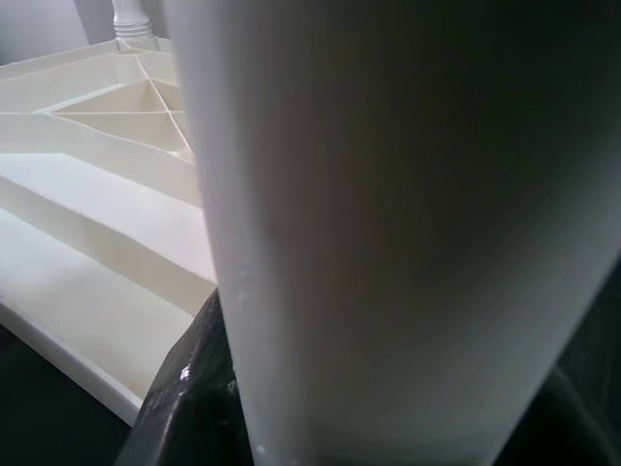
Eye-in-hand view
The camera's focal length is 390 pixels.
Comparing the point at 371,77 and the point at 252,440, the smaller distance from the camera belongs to the point at 371,77.
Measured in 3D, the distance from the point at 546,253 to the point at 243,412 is 5.2 cm.
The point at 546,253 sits 5.6 cm from the camera.
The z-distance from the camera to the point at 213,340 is 6.3 cm.
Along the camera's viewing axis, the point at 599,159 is 5.1 cm out.
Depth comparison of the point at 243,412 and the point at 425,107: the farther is the point at 243,412.
